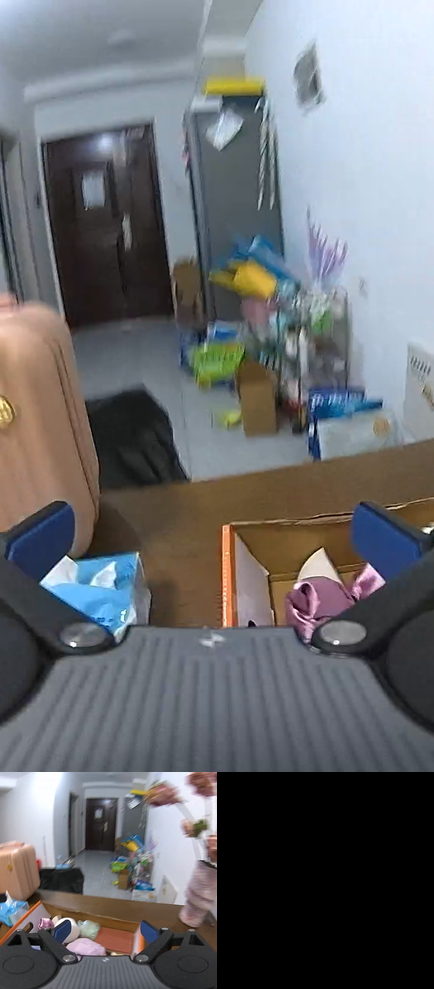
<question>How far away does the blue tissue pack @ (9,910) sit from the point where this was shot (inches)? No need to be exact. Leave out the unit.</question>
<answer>13</answer>
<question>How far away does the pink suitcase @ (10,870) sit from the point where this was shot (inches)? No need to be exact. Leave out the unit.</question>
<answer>15</answer>
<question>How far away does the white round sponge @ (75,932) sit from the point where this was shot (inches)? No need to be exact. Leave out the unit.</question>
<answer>11</answer>
